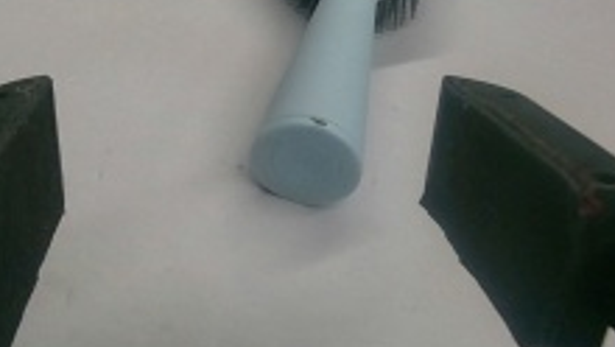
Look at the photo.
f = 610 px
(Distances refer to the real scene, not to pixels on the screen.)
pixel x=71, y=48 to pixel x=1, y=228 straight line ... 142 mm.
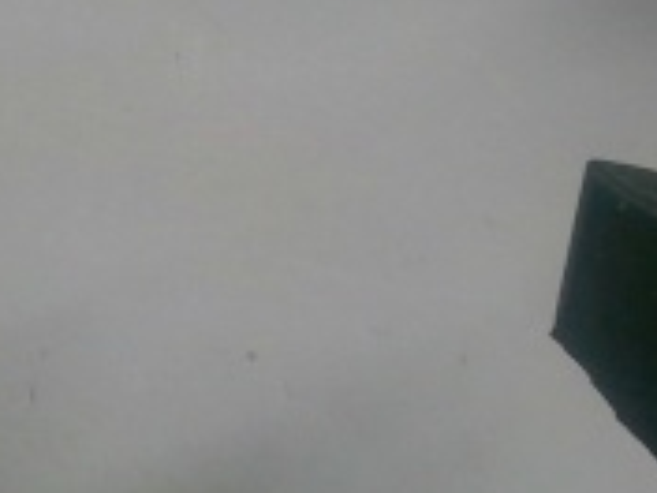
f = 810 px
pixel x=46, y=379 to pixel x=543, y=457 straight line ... 93 mm.
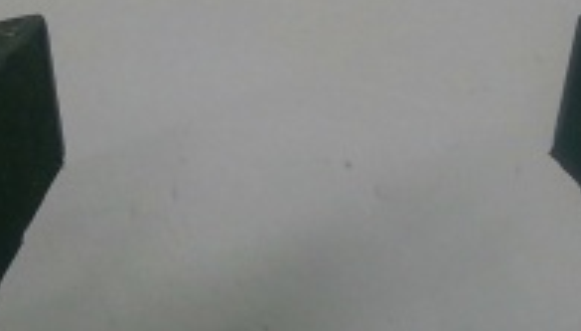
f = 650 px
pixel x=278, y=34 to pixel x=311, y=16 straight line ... 13 mm.
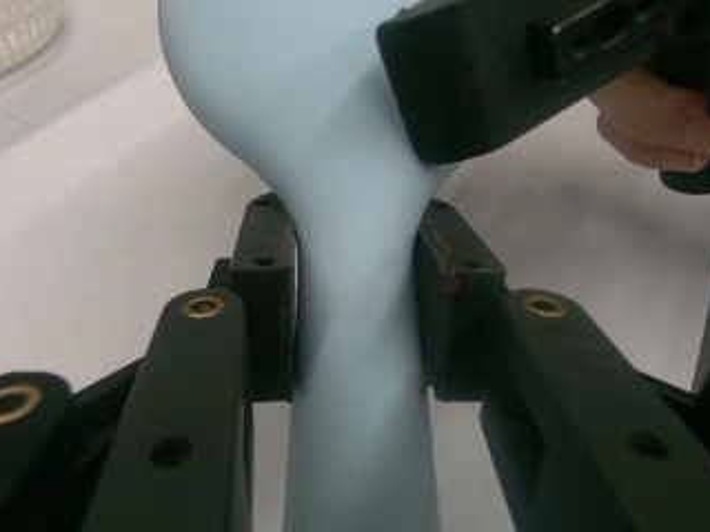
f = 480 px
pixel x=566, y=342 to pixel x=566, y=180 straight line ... 170 mm.
